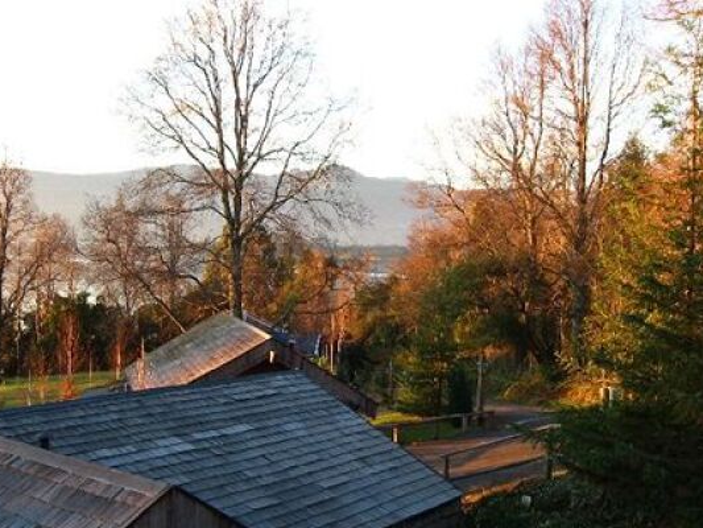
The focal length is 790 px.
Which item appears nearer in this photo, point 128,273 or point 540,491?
point 540,491

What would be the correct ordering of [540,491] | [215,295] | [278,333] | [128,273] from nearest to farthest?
[540,491]
[278,333]
[128,273]
[215,295]

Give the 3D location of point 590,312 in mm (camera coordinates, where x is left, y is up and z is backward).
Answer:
(-8488, -1712, -28131)

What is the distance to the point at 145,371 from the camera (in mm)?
22641

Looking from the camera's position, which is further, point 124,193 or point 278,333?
point 124,193

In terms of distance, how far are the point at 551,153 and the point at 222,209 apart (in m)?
11.8

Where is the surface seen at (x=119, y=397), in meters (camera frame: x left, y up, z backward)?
(3.28, -1.89, -11.15)

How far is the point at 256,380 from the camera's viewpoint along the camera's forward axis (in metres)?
13.0

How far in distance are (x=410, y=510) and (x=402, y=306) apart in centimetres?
2625

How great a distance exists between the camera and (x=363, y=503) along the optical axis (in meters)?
10.1

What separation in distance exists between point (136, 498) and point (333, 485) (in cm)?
382

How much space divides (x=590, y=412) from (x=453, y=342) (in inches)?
566

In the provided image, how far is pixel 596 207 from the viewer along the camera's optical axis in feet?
89.7

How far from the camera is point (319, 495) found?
9812 millimetres

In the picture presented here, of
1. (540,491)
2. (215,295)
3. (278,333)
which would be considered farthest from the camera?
(215,295)

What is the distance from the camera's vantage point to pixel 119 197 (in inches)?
1136

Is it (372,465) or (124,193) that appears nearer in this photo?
(372,465)

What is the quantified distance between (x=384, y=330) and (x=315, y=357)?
365 centimetres

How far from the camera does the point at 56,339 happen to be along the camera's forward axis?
41.9 m

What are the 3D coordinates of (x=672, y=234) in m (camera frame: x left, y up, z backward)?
(-4.38, 0.41, -10.82)

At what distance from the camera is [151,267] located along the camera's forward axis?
25.6m

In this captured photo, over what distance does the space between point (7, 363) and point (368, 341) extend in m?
19.8

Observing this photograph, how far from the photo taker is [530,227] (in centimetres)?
3022
